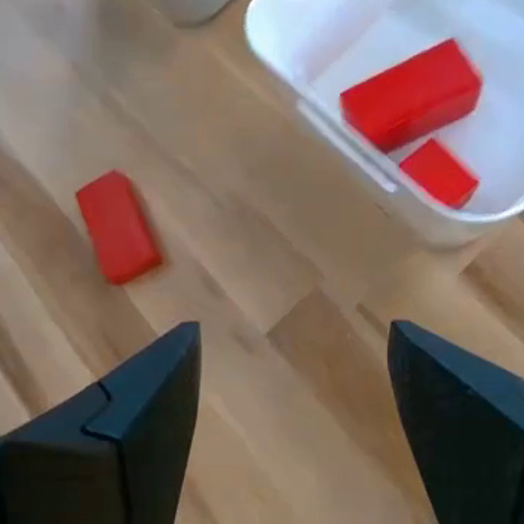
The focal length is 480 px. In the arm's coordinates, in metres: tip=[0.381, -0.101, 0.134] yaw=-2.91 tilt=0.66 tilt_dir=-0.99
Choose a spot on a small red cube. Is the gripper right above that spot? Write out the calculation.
Small red cube: at (434, 168)
Where the gripper would land: (350, 364)
Offset right in the image ≈ 0.045 m
Offset up in the image ≈ 0.088 m
Image right, in the arm's axes = (cos(yaw), sin(yaw)) = (cos(-2.91), sin(-2.91)) = (-0.973, -0.230)
Image up, in the arm's axes = (-sin(yaw), cos(yaw)) = (0.230, -0.973)
Move = offset right * image right + offset up * image up = 0.045 * (-0.973, -0.230) + 0.088 * (0.230, -0.973) = (-0.024, -0.096) m
New position = tip + move = (0.381, -0.101) + (-0.024, -0.096) = (0.357, -0.197) m
Length of the move = sqrt((-0.024)^2 + (-0.096)^2) = 0.099 m
Lined up (within 0.02 m)? 0.099 >= 0.02, so no
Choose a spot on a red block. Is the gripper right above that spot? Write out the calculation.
Red block: at (411, 100)
Where the gripper would land: (350, 364)
Offset right in the image ≈ 0.039 m
Offset up in the image ≈ 0.124 m
Image right, in the arm's axes = (cos(yaw), sin(yaw)) = (cos(-2.91), sin(-2.91)) = (-0.973, -0.230)
Image up, in the arm's axes = (-sin(yaw), cos(yaw)) = (0.230, -0.973)
Move = offset right * image right + offset up * image up = 0.039 * (-0.973, -0.230) + 0.124 * (0.230, -0.973) = (-0.009, -0.130) m
New position = tip + move = (0.381, -0.101) + (-0.009, -0.130) = (0.372, -0.231) m
Length of the move = sqrt((-0.009)^2 + (-0.130)^2) = 0.130 m
Lined up (within 0.02 m)? 0.130 >= 0.02, so no
